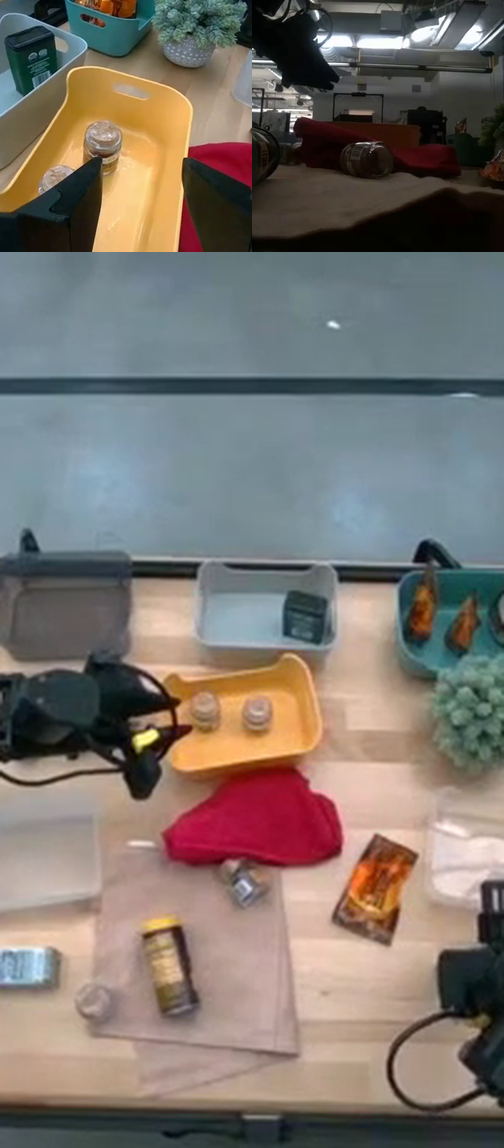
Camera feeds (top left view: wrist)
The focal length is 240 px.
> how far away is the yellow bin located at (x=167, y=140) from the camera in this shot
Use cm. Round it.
Roughly 30 cm.
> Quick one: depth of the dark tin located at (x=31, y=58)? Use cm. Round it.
It's about 30 cm away.
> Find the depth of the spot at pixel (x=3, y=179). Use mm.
I'd say 259 mm.
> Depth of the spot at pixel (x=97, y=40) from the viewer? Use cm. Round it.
42 cm from the camera.
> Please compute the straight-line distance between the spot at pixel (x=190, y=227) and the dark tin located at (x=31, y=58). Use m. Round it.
Around 0.26 m.
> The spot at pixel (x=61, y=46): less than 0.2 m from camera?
No.
